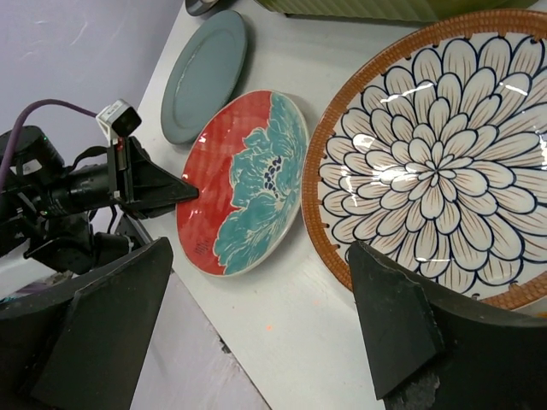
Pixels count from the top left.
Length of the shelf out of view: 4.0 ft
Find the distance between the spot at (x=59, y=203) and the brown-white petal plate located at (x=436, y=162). It comes to 42.7 cm.
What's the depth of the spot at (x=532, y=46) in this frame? Roughly 20.0 cm.
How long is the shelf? 4.0 ft
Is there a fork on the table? No, there isn't one.
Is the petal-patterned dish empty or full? The petal-patterned dish is empty.
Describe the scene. Several dishes sit on a white table: a large one with a petal pattern and brown rim, a red one with a teal flower, and a plain blue-grey one. A black robot gripper reaches in from the left to the red dish's edge. Part of a green object shows at the top, and dark gripper jaws are at the bottom.
